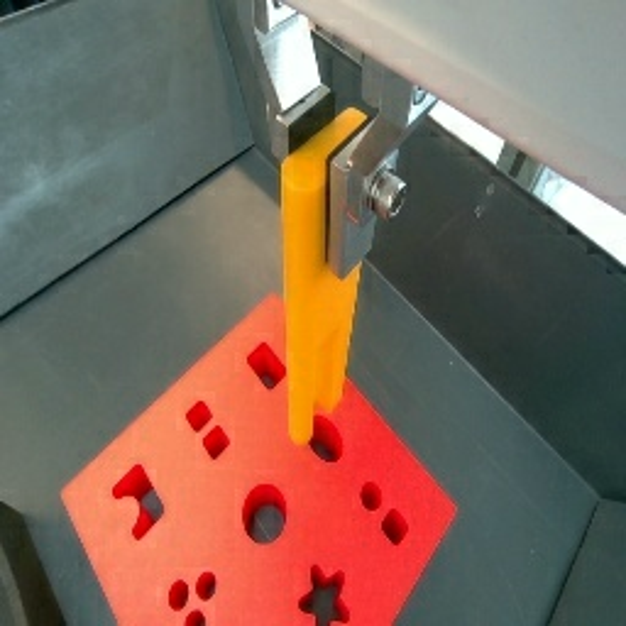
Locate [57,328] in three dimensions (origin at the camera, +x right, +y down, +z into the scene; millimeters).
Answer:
(-277, 14, 422)

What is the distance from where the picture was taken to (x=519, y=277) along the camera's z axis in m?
0.37

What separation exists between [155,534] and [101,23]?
39.2 centimetres

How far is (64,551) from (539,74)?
1.335 ft

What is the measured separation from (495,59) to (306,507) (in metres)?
0.29

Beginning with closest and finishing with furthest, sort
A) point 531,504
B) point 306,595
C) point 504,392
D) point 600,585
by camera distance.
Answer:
point 306,595 → point 600,585 → point 531,504 → point 504,392

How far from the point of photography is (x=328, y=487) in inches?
12.45

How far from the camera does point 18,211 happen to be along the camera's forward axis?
408 millimetres

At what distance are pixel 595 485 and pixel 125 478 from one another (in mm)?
441

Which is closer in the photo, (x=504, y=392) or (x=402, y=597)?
(x=402, y=597)

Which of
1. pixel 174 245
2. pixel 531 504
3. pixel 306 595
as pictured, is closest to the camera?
pixel 306 595

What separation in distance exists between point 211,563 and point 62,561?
144 millimetres

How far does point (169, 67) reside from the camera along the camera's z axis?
464 millimetres

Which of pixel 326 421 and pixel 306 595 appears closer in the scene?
pixel 306 595

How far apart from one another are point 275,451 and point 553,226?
28.6 cm

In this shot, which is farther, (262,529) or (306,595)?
(262,529)

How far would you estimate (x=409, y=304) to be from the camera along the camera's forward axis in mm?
465

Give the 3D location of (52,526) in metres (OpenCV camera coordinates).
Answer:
(-0.225, 0.143, 0.335)

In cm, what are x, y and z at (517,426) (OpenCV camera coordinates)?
(22.5, 9.1, 40.3)

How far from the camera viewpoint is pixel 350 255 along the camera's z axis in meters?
0.14

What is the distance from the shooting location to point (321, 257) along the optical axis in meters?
0.15

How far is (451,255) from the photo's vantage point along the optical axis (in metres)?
0.41

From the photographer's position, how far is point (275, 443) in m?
0.33
